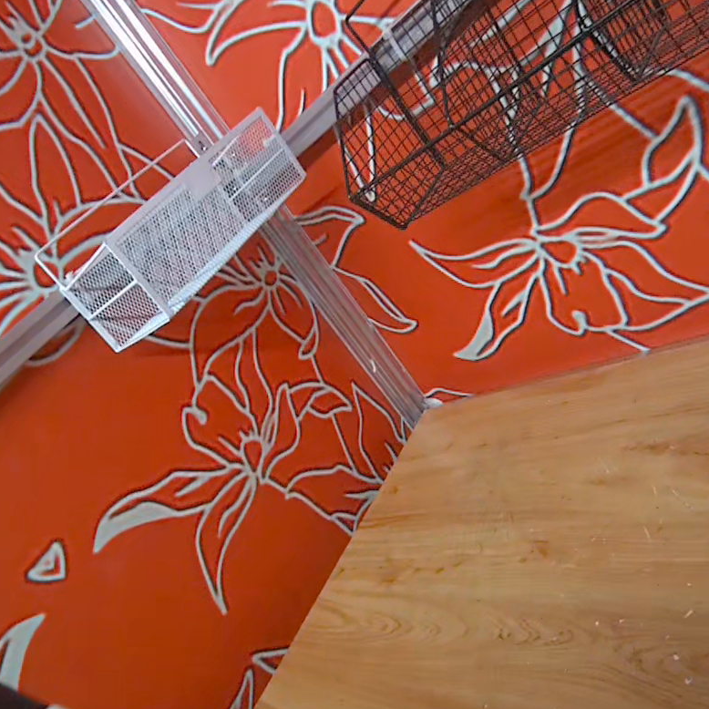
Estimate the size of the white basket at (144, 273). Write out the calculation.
Actual span ≈ 28.7 cm
Edge pixels: (90, 323), (284, 140)
Span in the image = sqrt((284 - 90)^2 + (323 - 140)^2) = 267 px
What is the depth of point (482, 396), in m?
0.82
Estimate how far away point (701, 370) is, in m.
0.58
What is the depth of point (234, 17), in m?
0.68
